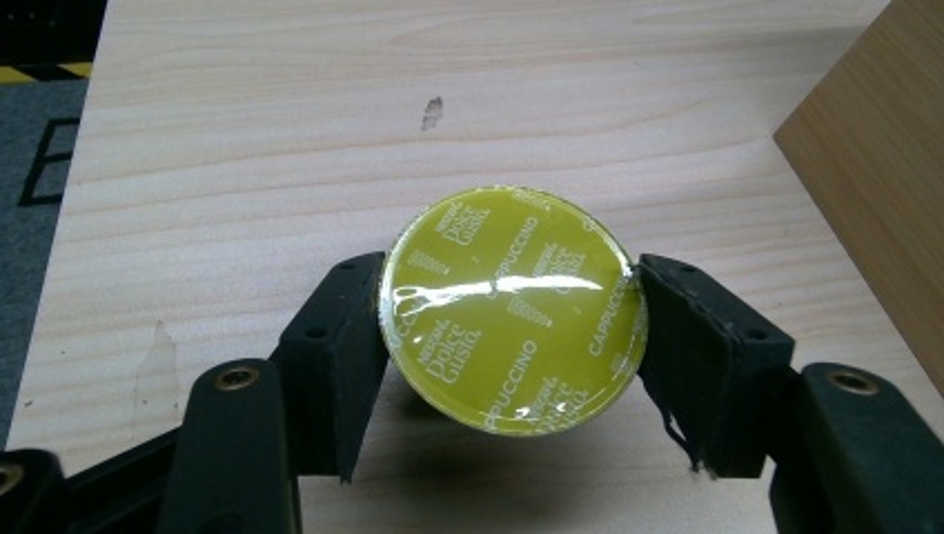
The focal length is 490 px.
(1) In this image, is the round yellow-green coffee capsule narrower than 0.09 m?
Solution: Yes.
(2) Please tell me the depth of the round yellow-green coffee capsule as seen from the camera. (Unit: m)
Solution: 0.083
